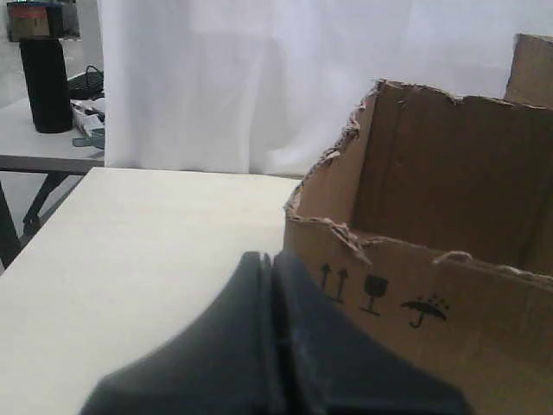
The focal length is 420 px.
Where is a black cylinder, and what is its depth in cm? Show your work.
Position in the image: (41, 55)
Edges: (40, 40), (53, 132)
Size in the image = √((53 - 40)² + (132 - 40)²) = 93 px
Physical size ≈ 18.2 cm
Depth = focal length · physical size / size in the image = 420 · 18.2 / 93 = 82.2 cm
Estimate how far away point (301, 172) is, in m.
0.717
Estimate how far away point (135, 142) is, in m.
0.706
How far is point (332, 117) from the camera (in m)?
0.680
